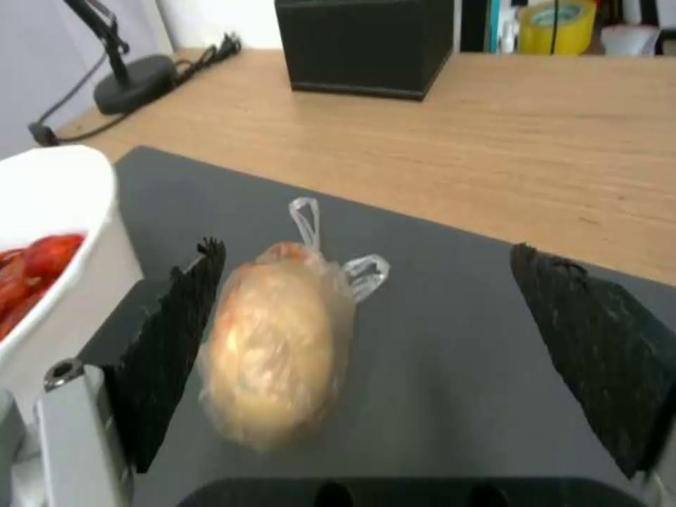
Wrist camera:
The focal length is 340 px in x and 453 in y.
<question>Give me the range from the camera to the point at (13, 89). Report lengths in cm.</question>
<answer>Around 65.4 centimeters</answer>
<question>Can you tell how far the point at (479, 362) is from the camera? Report lengths in cm.</question>
<answer>Around 19.8 centimeters</answer>
<question>distance camera the point at (341, 374)
Report lengths in cm.</question>
<answer>Around 20.3 centimeters</answer>
